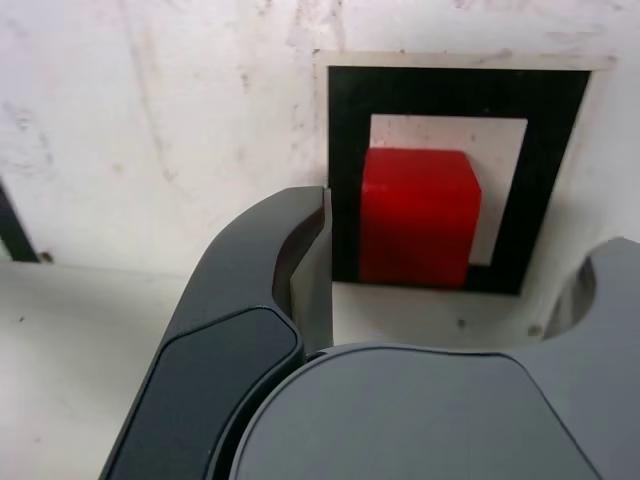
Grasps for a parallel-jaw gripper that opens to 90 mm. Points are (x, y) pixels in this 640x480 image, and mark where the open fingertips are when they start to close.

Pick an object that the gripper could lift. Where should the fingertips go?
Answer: [[334, 202], [486, 210]]

